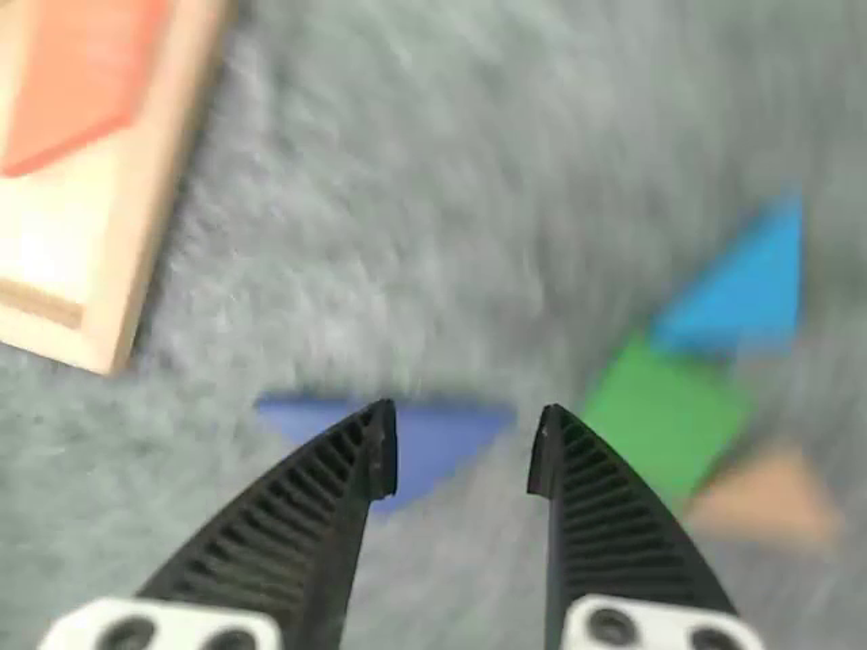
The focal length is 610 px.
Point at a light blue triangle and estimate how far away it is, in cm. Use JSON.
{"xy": [738, 290], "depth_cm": 14.9}
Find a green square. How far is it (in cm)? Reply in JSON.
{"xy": [664, 413], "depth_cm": 15.7}
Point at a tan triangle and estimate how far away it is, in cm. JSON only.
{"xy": [766, 494], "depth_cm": 16.4}
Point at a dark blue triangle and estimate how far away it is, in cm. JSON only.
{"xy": [436, 439], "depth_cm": 16.7}
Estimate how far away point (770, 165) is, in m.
0.148
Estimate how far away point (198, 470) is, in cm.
17.1
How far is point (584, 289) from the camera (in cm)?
15.6
